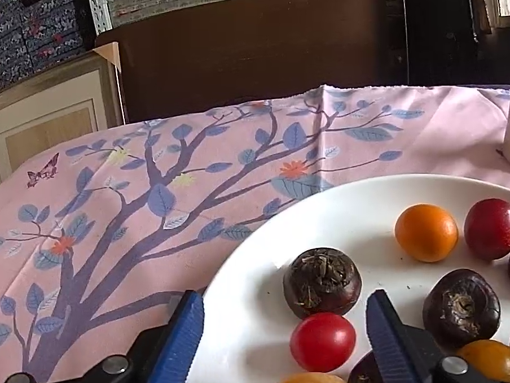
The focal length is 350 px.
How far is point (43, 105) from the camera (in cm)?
89.4
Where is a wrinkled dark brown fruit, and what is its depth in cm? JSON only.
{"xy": [321, 279], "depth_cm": 17.4}
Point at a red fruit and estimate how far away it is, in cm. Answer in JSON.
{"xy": [491, 223], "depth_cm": 18.4}
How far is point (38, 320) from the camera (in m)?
0.200
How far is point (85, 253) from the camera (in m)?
0.255
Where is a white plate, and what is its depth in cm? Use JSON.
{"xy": [243, 356], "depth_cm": 16.0}
